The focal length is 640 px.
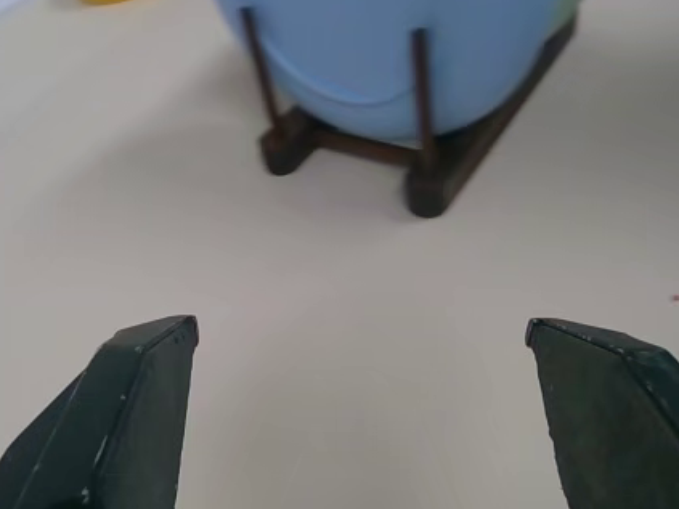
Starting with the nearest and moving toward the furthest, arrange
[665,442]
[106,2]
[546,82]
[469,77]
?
[665,442], [469,77], [546,82], [106,2]

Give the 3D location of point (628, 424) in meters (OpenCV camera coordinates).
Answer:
(0.034, 0.020, 0.075)

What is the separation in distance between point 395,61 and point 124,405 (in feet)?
0.788

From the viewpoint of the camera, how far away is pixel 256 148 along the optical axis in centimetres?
37.8

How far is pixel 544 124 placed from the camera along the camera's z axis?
1.142 ft

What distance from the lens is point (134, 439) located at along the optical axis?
0.068 metres

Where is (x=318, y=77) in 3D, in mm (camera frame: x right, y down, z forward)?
(-10, -86, 311)

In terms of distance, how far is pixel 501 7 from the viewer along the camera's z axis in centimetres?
25.3

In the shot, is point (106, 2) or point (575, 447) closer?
point (575, 447)

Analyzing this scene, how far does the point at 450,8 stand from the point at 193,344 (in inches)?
7.87

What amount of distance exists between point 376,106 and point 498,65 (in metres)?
0.059

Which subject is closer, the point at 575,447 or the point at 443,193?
the point at 575,447

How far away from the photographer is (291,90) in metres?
0.326

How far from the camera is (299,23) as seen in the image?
29.5cm

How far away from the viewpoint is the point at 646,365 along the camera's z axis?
7.6cm

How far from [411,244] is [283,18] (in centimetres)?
12.2

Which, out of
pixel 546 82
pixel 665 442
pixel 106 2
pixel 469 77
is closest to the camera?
pixel 665 442

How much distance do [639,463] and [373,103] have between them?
0.249 m

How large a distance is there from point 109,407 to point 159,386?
0.011 m

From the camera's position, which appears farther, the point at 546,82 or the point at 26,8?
the point at 26,8

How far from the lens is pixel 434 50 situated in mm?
269

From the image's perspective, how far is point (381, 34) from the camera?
275mm

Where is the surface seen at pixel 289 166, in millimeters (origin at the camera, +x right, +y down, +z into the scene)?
(-28, -49, 351)
